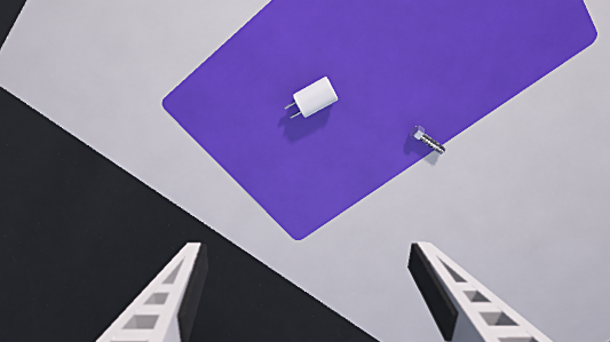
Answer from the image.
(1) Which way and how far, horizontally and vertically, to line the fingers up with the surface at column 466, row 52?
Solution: Translate 19.7cm right and 3.3cm up.
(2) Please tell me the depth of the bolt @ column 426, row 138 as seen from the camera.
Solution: Around 42.0cm.
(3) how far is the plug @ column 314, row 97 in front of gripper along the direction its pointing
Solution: 28.2cm in the pointing direction.
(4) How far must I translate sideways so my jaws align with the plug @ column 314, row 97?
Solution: It comes to 2.8cm right.
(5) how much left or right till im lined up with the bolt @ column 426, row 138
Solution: About 16.4cm right.
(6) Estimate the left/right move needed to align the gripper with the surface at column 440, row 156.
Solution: 19.0cm right or so.
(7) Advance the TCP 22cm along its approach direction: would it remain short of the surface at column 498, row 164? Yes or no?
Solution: Yes
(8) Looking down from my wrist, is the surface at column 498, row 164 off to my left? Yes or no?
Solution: No
